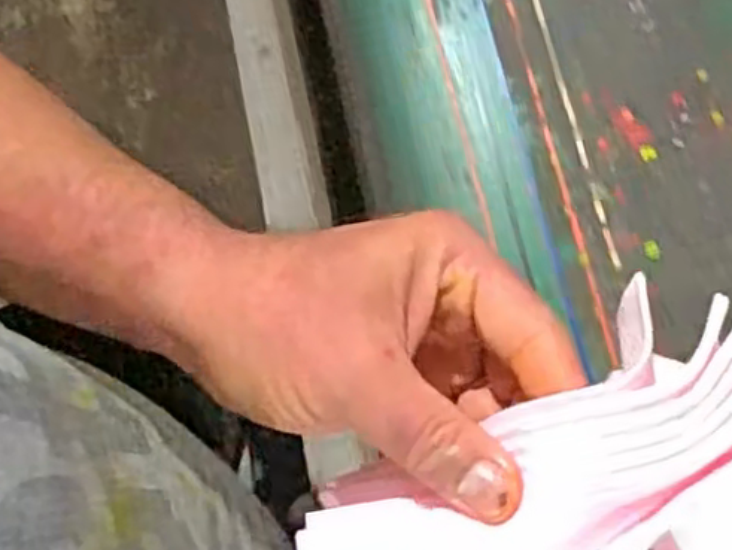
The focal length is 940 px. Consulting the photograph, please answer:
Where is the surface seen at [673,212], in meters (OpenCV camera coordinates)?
(0.169, -0.035, 0.502)

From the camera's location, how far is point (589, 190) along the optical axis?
1.667 feet

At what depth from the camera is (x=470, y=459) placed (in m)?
0.285

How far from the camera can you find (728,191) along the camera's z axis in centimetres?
50.2

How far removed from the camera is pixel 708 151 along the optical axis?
1.664ft

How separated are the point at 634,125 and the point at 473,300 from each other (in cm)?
26.2

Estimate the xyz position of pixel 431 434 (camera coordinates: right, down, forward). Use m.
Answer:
(0.020, 0.046, 0.282)

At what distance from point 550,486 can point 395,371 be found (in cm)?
5.7

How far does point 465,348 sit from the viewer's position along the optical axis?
0.316m

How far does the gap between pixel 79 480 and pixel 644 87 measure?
35.8 centimetres

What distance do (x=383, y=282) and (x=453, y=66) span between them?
0.872 ft

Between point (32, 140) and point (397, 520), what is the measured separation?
19.3 centimetres

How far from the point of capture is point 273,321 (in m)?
0.291

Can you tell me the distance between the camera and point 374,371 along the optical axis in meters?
0.285

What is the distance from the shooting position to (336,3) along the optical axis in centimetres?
55.5

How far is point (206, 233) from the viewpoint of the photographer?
1.056 ft

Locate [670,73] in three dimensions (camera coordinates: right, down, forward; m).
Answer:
(0.174, -0.115, 0.516)
